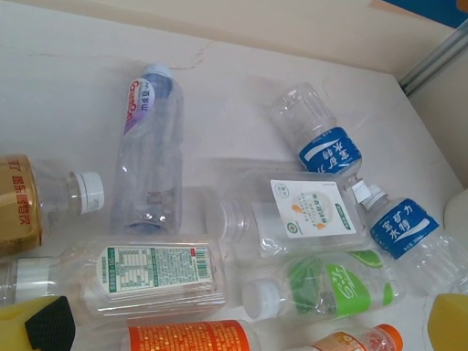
Operator: If the gripper had to move its fingertip point to the green-label bottle, what x, y, z displacement in centimetres along the camera axes (x right, y up, z backward) would that be?
Robot: (7.7, -5.6, -21.4)
